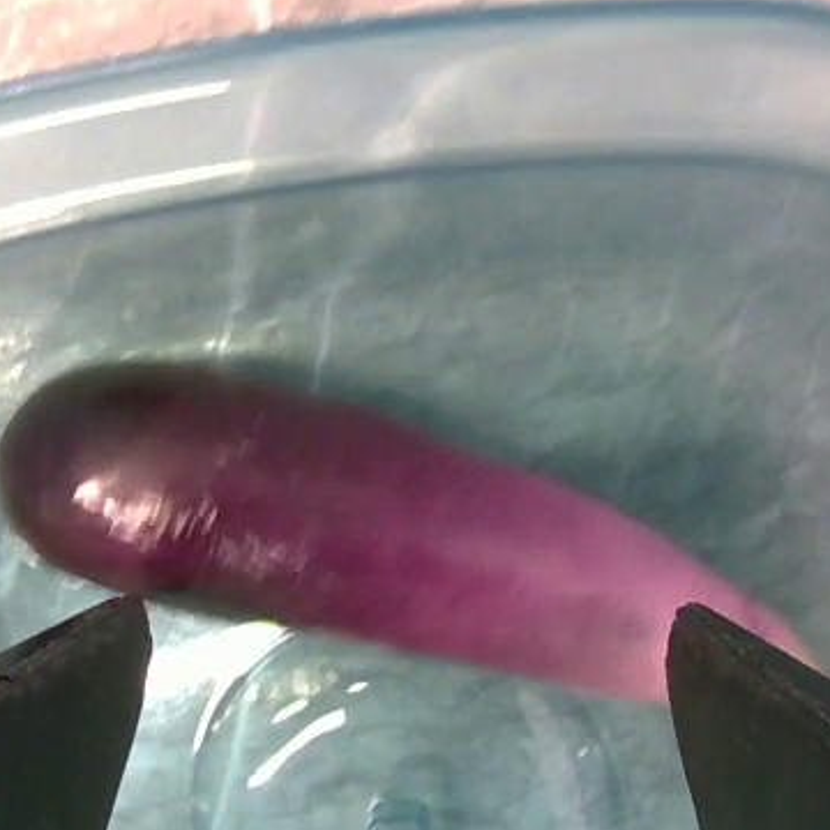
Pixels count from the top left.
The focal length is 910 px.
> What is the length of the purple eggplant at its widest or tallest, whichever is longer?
around 15.4 centimeters
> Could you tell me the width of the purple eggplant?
roughly 3.8 centimeters
